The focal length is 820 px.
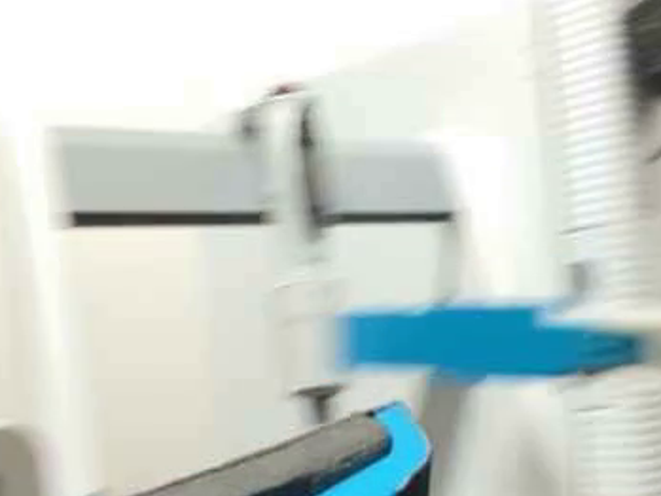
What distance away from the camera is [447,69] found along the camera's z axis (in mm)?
596

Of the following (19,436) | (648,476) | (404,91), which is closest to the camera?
(19,436)

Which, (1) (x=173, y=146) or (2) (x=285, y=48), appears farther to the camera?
(2) (x=285, y=48)

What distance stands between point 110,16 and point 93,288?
0.327 m

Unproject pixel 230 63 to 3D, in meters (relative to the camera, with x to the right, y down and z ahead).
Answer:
(-0.123, -0.225, 1.036)

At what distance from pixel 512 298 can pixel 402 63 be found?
201 millimetres

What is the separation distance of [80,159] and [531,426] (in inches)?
11.44

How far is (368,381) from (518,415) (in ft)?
0.497

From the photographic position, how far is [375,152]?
51.0 cm

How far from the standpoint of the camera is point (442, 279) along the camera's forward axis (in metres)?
0.553

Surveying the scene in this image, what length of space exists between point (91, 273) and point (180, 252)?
98mm

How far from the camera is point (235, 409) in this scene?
2.339 feet

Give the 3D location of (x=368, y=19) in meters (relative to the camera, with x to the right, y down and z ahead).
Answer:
(0.048, -0.295, 1.112)

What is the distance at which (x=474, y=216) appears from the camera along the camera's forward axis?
0.527 meters

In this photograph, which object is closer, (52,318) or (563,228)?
(52,318)

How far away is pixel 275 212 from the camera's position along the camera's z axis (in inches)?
17.61

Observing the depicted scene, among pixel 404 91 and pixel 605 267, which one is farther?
pixel 404 91

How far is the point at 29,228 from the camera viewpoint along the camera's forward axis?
382mm

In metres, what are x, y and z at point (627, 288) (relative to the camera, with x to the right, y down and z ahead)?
(0.180, 0.025, 0.509)

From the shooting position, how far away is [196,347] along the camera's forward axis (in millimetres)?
891

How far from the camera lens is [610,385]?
50.6 cm

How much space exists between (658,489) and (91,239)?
23.34 inches

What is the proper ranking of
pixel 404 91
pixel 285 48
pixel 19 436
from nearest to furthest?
1. pixel 19 436
2. pixel 404 91
3. pixel 285 48
